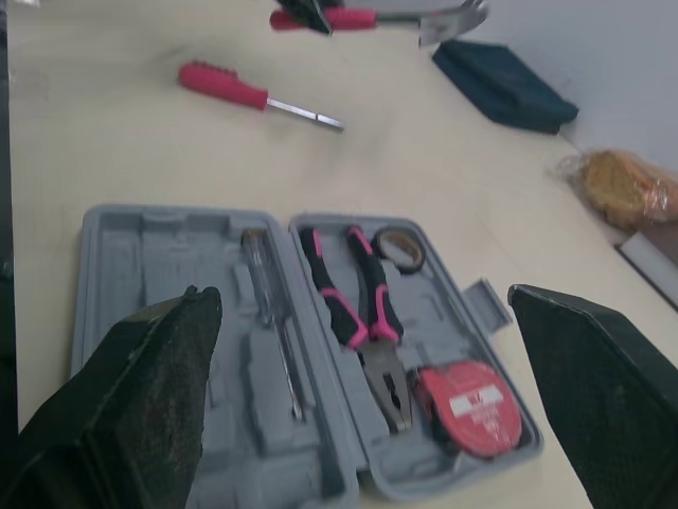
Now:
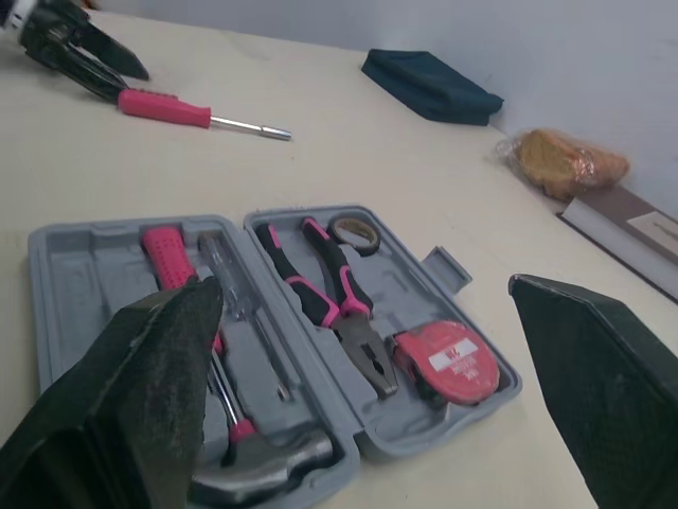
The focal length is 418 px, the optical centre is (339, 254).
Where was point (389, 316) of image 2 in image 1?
[418, 346]
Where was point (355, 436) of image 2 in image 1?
[358, 471]
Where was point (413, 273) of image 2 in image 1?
[452, 302]
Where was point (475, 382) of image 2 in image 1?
[493, 435]
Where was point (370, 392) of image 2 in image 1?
[382, 426]
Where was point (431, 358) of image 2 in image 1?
[452, 401]
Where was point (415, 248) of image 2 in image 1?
[459, 271]
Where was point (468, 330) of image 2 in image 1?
[497, 375]
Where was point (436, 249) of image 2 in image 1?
[480, 281]
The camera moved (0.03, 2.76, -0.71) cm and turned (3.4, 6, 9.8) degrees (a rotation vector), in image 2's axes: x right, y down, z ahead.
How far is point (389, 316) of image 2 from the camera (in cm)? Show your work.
In image 1: (418, 346)
Lens distortion: small
Without the rotation = (418, 346) rotated by (-3.4, -6, -9.8) degrees = (391, 359)
Shift in y = 359 - 316 = 43 px
Pixels from centre = 359 - 254 = 105 px
Depth = (focal length × move down - pixels from centre × move ahead) / shift = (418 × 2.76 - 105 × (-0.71)) / 43 = (1153.68 - (-74.55)) / 43 = 1228.23 / 43 = 28.6 cm
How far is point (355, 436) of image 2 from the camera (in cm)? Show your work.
In image 1: (358, 471)
Lens distortion: small
Without the rotation = (358, 471) rotated by (-3.4, -6, -9.8) degrees = (354, 500)
Shift in y = 500 - 436 = 64 px
Pixels from centre = 500 - 254 = 246 px
Depth = (focal length × move down - pixels from centre × move ahead) / shift = (418 × 2.76 - 246 × (-0.71)) / 64 = (1153.68 - (-174.66)) / 64 = 1328.34 / 64 = 20.8 cm
